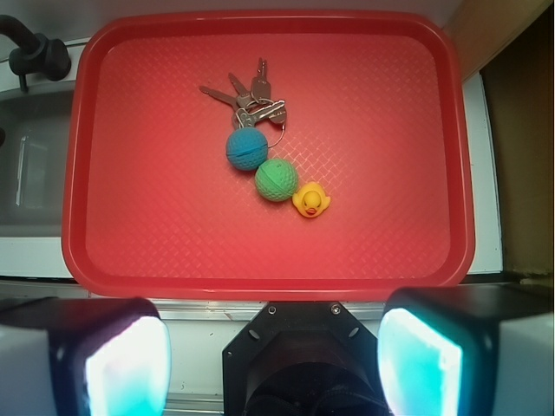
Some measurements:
What's the z-distance of the green ball seen at column 276, row 181 from the camera, in millimeters? A rough figure will do. Tell me briefly. Roughly 256mm from the viewpoint.
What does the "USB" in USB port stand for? Universal Serial Bus
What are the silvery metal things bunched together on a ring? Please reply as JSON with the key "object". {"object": "keys"}
Does the blue ball seen at column 247, row 150 fall at a range of less than 600mm from the camera? Return a boolean. True
Can you estimate how far the tray seen at column 114, row 251 is from the green ball seen at column 276, row 181, in millimeters? A rough figure will do. Tell me briefly. I get 180mm.
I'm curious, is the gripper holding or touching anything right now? No, the gripper doesn't appear to be holding or touching anything.
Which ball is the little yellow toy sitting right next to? The green ball
Depth estimate for point column 29, row 104, please. [millimeters] A rough figure will do. Tell me briefly. I'd estimate 309mm.
